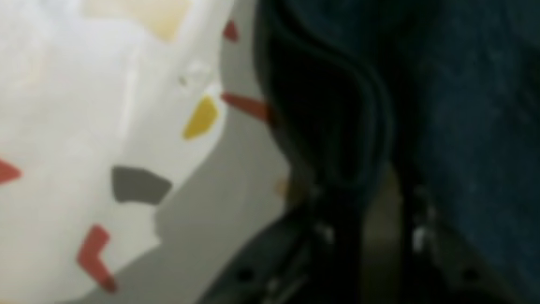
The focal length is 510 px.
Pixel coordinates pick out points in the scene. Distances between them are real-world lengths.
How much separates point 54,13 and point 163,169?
0.034 meters

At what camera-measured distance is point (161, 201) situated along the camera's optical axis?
0.105 m

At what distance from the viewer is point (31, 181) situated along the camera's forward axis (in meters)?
0.100

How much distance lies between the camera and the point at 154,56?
0.111 m

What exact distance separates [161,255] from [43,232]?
0.067 feet

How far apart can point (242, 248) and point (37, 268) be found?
0.036m

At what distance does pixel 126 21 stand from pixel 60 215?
0.040m

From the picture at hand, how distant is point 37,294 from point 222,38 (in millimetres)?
62

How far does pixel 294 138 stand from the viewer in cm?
11.1

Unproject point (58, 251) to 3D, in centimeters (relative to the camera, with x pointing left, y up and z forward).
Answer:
(3.7, -1.8, 9.8)

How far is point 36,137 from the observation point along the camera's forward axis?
0.102 meters

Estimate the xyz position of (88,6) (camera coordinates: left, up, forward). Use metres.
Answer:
(0.033, 0.027, 0.110)

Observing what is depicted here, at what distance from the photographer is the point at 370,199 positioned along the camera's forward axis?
0.336ft

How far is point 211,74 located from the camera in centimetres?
11.4

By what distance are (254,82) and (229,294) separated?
5.0 cm

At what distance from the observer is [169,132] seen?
0.356 ft

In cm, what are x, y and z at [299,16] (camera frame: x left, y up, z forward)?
(-0.7, 2.9, 11.5)

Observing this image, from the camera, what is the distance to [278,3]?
11.8cm
